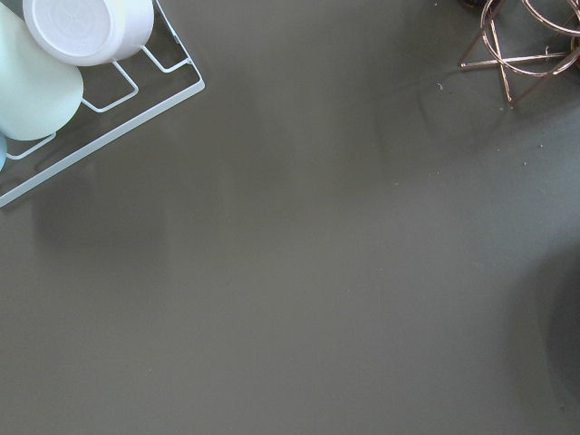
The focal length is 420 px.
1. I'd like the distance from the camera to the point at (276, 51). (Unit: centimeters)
I'd say 40.9 cm.
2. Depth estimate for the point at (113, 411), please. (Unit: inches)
I'd say 14.2 in.
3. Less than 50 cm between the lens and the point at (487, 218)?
yes
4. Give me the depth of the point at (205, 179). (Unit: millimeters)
The depth is 391 mm.
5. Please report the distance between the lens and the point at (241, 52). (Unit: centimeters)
Looks like 40.9 cm.
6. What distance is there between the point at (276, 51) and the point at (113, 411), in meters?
It comes to 0.360 m.
